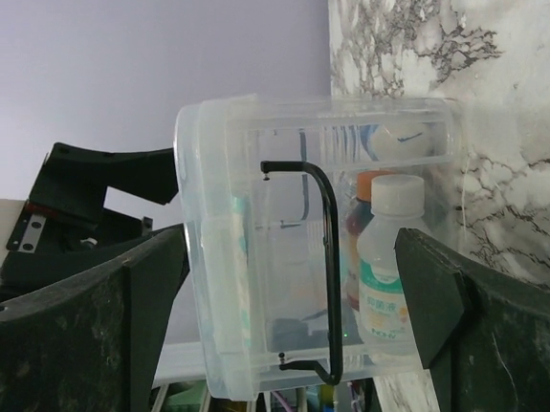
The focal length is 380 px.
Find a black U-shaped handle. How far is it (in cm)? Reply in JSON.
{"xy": [269, 166], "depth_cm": 17.1}
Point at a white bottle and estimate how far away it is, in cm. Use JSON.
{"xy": [398, 193], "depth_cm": 20.2}
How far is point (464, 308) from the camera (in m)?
0.09
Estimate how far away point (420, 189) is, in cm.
20.3
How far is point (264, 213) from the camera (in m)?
0.18
